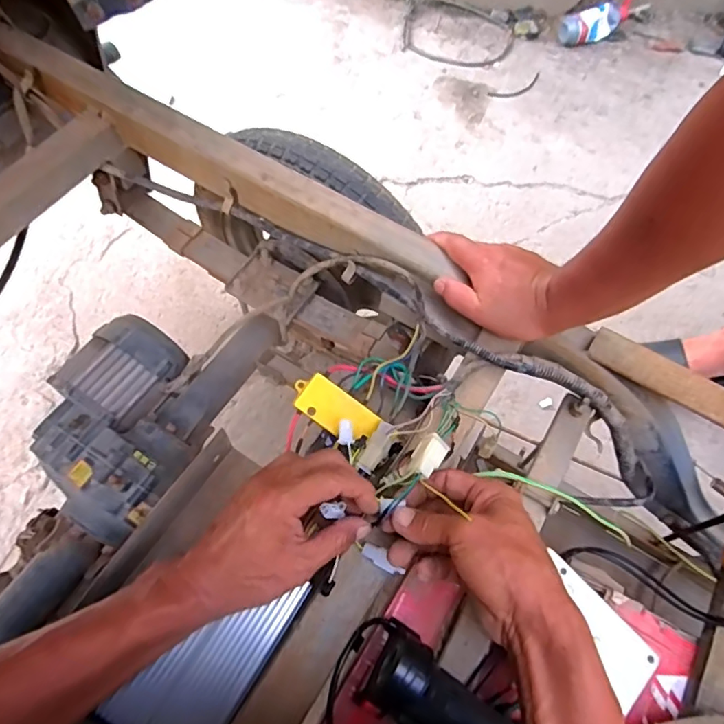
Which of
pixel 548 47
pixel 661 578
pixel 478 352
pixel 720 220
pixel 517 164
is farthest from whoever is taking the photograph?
pixel 548 47

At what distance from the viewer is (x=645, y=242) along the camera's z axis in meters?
0.360

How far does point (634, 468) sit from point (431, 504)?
0.274m

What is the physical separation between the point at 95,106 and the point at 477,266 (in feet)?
1.632

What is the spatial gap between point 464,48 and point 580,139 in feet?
1.348

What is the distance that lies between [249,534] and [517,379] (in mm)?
719

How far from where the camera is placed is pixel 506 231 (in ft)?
3.625

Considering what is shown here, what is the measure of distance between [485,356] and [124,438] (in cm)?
44.7

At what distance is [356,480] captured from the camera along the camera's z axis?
38.6 cm

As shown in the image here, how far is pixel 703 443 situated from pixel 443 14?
1236 mm

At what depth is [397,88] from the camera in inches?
50.73

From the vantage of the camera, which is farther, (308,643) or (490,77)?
(490,77)

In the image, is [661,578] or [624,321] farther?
[624,321]

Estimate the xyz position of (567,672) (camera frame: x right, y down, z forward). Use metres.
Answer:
(0.114, 0.172, 0.288)

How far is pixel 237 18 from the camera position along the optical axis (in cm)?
140.8

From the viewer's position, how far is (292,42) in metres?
1.374

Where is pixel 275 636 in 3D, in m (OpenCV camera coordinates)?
(-0.066, 0.210, 0.409)

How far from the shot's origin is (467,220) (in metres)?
1.114

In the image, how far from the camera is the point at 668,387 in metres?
0.468

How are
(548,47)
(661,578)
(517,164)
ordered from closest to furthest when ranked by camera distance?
(661,578)
(517,164)
(548,47)

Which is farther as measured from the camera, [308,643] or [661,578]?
[661,578]

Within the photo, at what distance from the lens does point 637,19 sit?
1.324 m

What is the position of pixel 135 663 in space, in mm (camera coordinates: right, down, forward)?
(-146, 194, 349)
